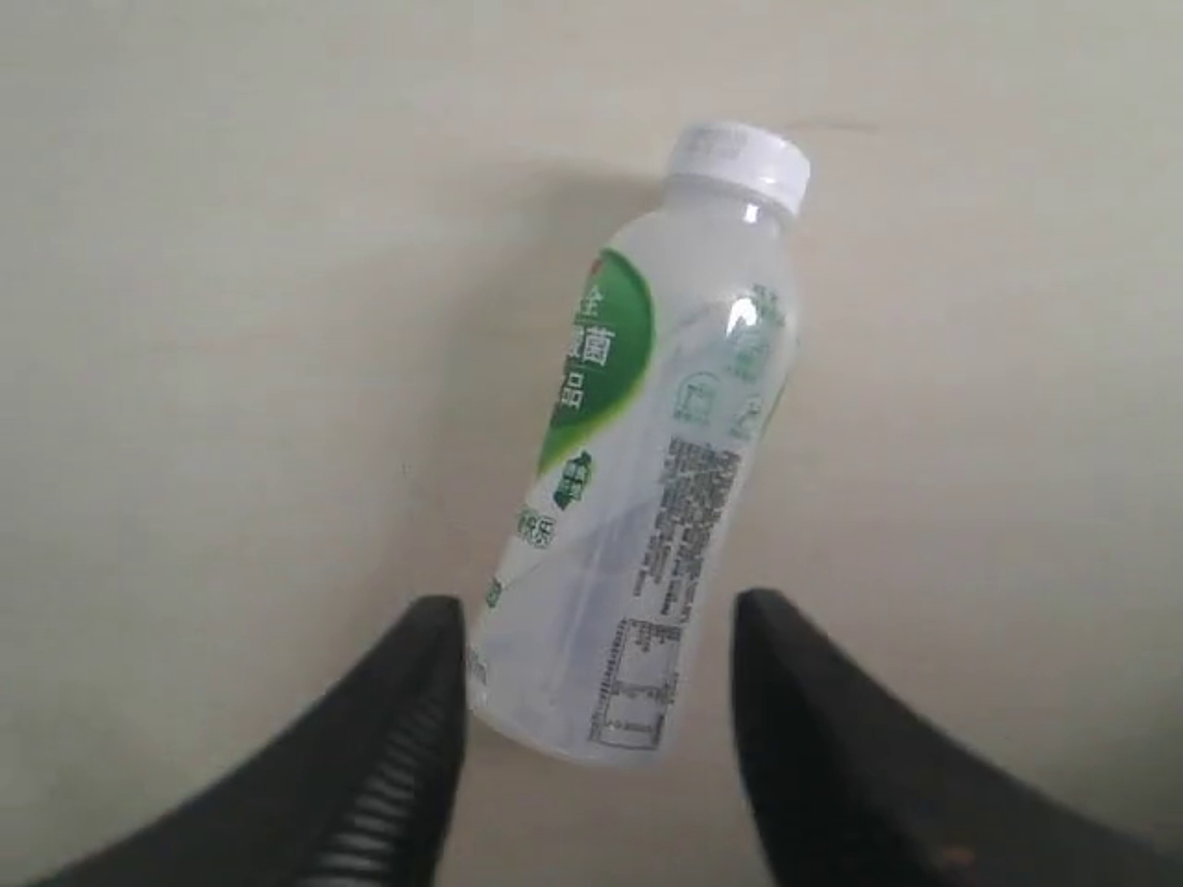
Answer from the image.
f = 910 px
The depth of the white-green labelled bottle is 23.9 centimetres.
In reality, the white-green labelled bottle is 5.7 centimetres wide.
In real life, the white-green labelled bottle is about 18.0 centimetres long.
